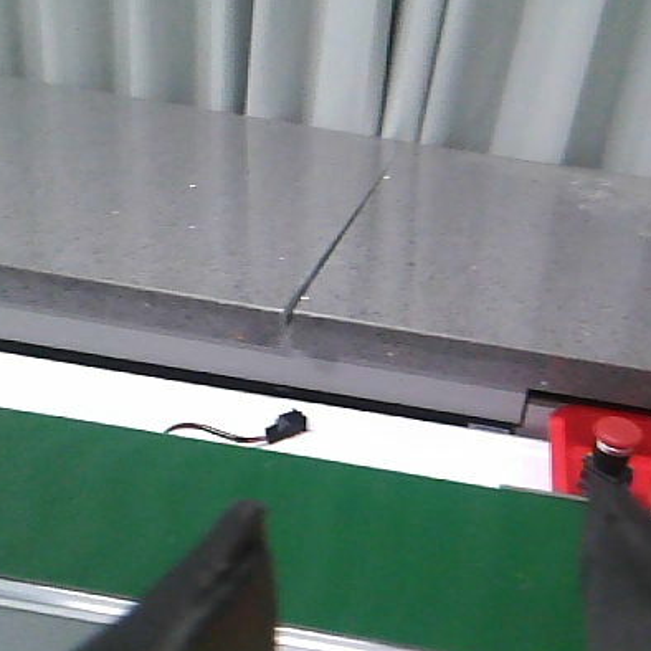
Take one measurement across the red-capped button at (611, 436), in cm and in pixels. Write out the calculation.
True span ≈ 3.7 cm
Edges: (593, 436), (641, 436)
Apparent span = 641 - 593 = 48 px
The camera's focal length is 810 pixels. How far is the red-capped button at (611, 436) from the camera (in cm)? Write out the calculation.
Depth = focal length · true span / apparent span = 810 · 3.7 / 48 = 62.4 cm
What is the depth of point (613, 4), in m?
1.196
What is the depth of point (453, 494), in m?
0.556
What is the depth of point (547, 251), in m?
0.906
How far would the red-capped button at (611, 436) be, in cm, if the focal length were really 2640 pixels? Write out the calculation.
Depth = focal length · true span / apparent span = 2640 · 3.7 / 48 = 203.5 cm
